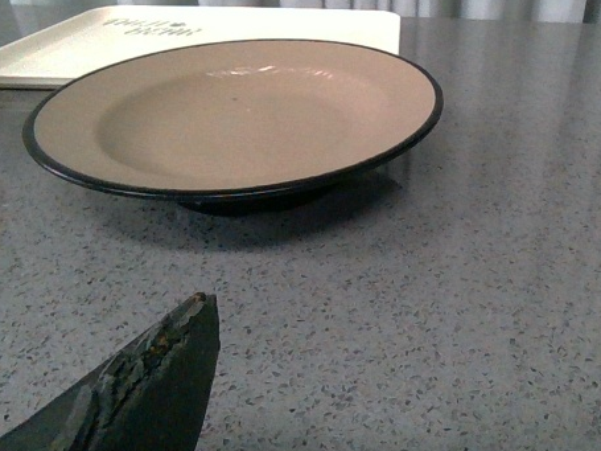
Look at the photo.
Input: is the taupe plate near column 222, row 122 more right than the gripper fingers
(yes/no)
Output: no
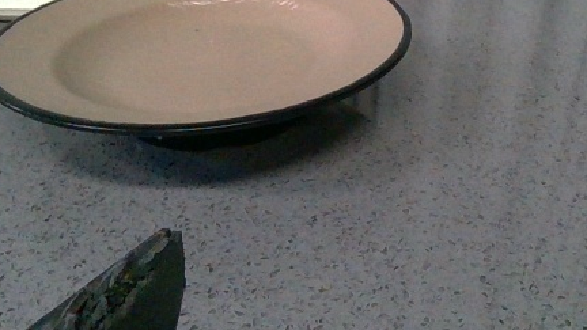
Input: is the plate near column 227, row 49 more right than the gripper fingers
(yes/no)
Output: no
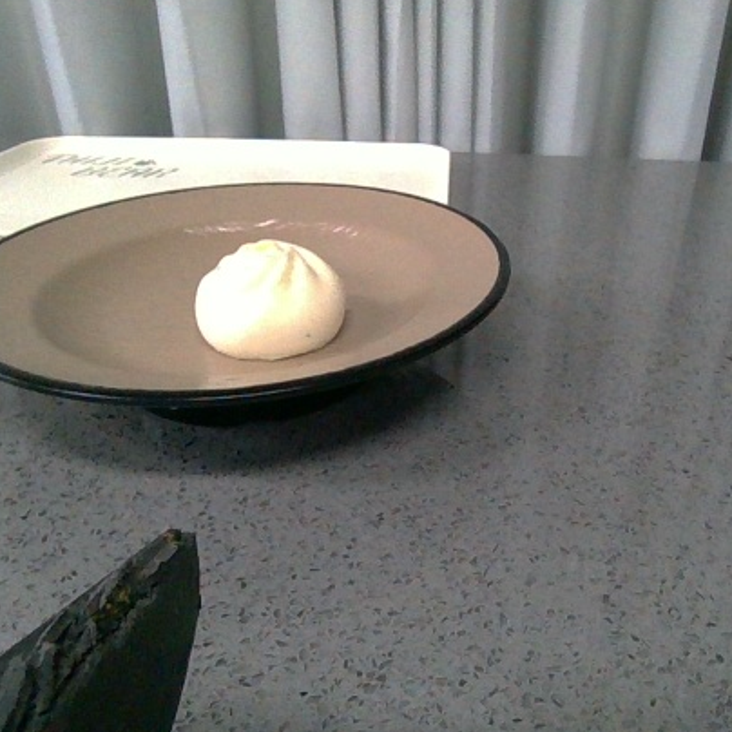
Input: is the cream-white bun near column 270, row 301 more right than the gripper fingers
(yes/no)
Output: no
